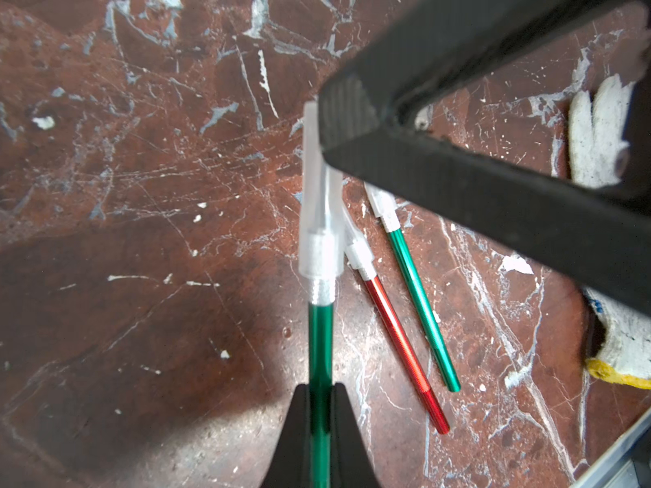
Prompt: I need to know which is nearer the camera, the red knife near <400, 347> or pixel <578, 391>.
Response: the red knife near <400, 347>

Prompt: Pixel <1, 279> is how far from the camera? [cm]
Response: about 9.9 cm

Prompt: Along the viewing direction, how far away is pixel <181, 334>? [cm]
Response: about 11.8 cm

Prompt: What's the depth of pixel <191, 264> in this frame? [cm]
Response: about 12.1 cm

